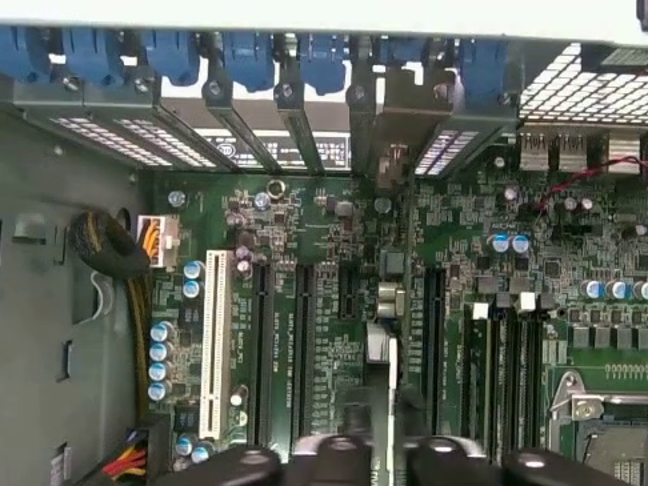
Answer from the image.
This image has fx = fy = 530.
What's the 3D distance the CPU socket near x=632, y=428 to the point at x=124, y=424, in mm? 239 mm
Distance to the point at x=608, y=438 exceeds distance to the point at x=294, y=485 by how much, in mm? 144 mm
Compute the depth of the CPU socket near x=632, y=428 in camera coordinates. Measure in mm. 240 mm
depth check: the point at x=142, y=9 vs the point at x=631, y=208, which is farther the point at x=631, y=208
